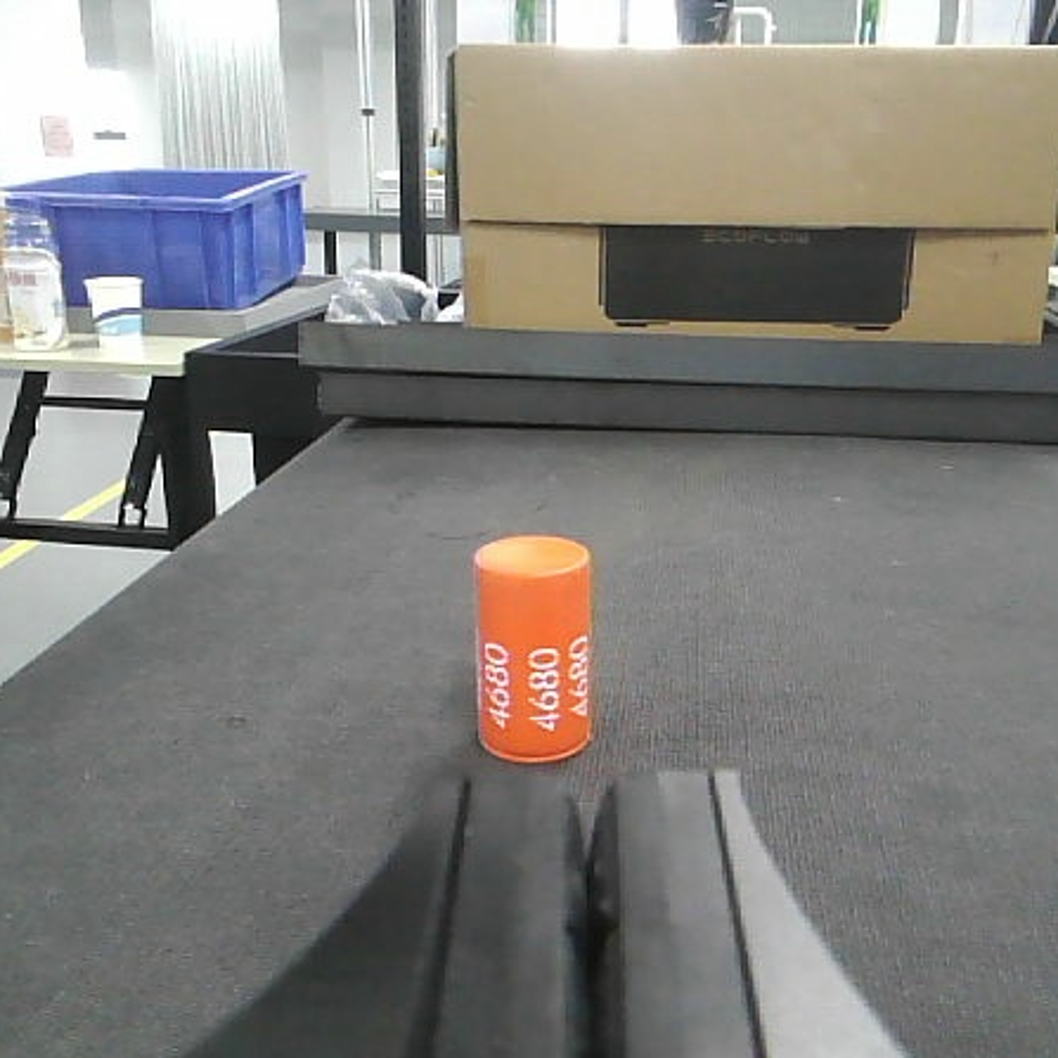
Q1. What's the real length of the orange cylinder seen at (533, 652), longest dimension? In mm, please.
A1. Somewhere around 89 mm.

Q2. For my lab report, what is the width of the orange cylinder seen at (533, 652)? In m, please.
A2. It's about 0.043 m across.

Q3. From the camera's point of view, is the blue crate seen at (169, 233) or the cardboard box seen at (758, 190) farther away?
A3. The blue crate, I'd say.

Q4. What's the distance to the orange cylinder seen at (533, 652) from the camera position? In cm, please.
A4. Around 44.0 cm.

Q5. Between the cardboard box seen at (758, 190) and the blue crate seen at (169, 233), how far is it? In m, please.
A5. ~0.969 m

